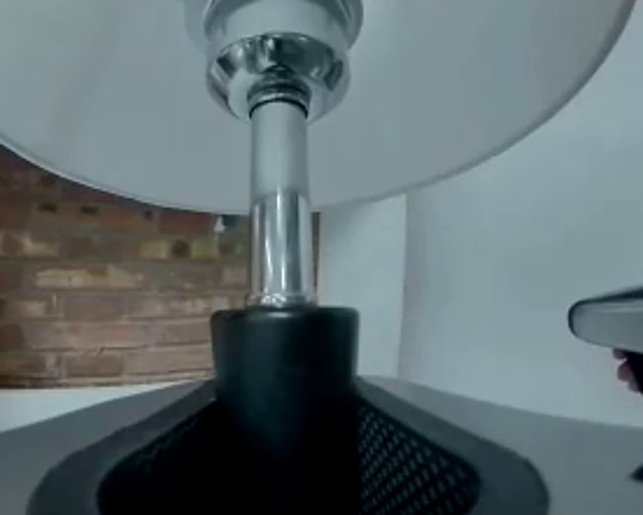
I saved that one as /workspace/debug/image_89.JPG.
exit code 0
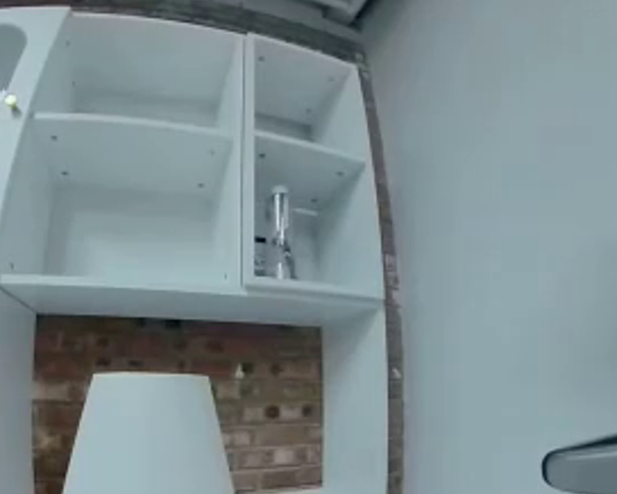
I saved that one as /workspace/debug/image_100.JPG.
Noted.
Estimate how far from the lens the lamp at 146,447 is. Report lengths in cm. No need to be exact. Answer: 26 cm.
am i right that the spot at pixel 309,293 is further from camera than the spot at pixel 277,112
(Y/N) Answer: N.
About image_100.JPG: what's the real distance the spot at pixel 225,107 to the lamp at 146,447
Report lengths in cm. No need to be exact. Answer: 73 cm.
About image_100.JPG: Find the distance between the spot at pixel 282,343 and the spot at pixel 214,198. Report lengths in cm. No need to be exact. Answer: 41 cm.
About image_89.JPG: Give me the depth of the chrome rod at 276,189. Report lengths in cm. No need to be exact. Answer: 10 cm.
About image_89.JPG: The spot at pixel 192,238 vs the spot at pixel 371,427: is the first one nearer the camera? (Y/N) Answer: N.
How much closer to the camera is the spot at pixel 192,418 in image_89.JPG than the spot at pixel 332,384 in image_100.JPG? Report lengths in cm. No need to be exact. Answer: 70 cm.
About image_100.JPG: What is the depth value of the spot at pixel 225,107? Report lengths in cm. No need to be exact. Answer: 79 cm.
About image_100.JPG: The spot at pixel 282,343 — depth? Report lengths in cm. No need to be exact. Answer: 87 cm.
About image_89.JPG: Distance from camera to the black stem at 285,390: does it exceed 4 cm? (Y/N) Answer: Y.
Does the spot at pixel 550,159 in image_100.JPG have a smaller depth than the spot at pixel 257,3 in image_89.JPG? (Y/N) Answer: N.
